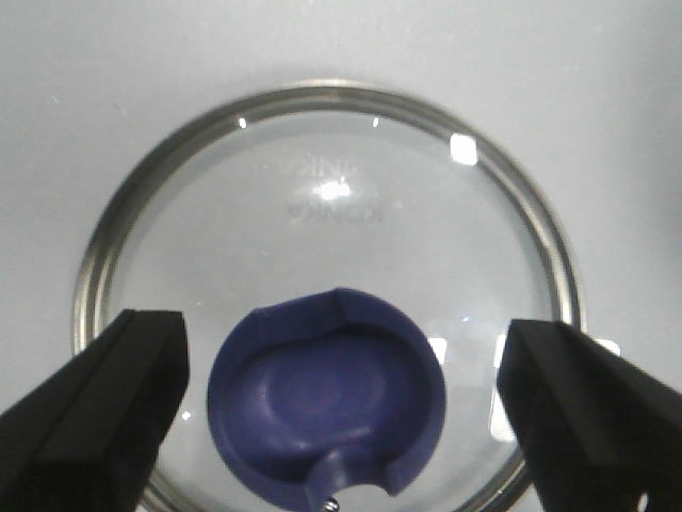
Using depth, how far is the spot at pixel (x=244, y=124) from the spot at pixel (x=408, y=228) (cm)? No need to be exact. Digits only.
7
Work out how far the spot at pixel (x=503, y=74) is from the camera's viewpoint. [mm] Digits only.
178
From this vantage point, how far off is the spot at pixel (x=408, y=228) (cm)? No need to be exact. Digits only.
18
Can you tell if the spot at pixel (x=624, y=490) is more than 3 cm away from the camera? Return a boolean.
true
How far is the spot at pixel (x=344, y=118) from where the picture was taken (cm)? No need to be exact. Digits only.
18
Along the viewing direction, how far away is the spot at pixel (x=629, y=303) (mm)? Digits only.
187
